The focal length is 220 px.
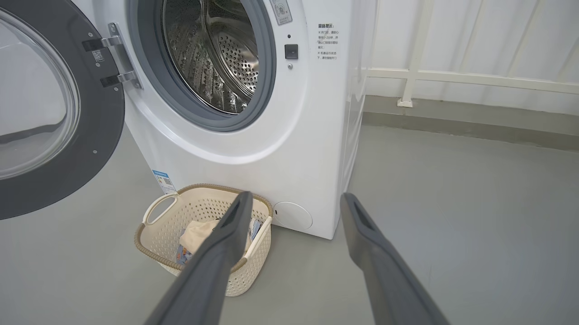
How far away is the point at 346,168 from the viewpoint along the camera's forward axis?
20.14 inches

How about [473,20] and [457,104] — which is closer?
[473,20]

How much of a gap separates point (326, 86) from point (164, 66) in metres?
0.37

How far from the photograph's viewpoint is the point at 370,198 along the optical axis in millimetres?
694

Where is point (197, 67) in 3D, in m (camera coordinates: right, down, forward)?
(-0.226, -0.232, 0.556)

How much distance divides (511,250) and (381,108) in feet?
2.44

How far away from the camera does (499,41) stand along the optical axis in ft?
2.81

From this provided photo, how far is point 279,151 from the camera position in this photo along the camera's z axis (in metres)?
0.45

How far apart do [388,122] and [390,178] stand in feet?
1.31

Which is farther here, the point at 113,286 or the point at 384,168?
the point at 384,168

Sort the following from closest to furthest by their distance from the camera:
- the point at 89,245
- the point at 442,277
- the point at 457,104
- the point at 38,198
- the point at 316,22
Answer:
the point at 316,22 < the point at 38,198 < the point at 442,277 < the point at 89,245 < the point at 457,104

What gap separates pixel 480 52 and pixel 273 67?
1.03 metres

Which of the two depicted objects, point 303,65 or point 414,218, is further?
point 414,218

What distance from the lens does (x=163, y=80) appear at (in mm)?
487

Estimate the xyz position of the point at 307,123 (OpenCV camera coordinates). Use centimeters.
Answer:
(3.3, -6.4, 38.8)

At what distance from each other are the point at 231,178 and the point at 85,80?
346 millimetres

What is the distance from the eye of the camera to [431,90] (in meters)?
1.12

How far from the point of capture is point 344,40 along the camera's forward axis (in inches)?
11.67

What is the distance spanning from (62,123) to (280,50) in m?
0.44

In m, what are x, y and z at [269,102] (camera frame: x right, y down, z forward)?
(-0.035, -0.107, 0.412)

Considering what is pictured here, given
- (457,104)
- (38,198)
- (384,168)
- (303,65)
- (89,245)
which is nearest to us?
(303,65)

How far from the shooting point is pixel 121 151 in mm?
1030

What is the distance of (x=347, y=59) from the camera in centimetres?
31.0
